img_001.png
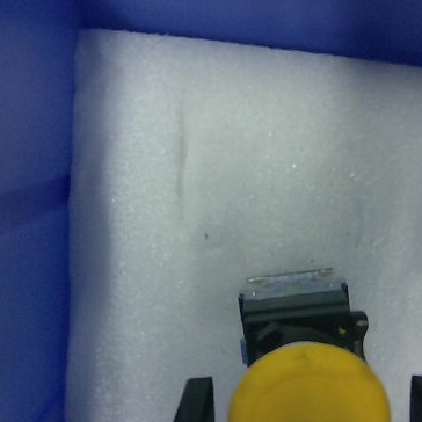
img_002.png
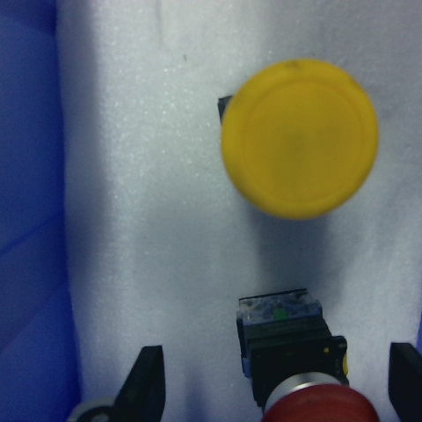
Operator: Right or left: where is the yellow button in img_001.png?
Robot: right
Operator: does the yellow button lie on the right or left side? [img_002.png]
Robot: right
